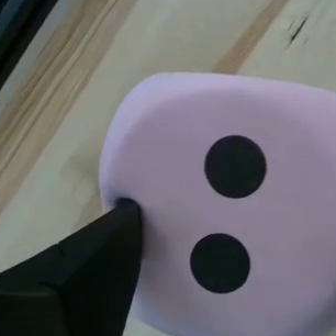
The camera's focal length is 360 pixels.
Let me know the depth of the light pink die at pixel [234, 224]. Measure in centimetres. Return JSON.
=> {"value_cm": 9}
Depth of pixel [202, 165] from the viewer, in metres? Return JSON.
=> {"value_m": 0.09}
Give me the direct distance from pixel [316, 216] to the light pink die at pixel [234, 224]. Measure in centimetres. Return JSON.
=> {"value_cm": 2}
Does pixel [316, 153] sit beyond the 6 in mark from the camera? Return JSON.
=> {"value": false}
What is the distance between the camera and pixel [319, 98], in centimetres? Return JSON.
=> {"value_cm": 9}
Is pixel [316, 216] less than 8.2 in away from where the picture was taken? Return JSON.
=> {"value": true}
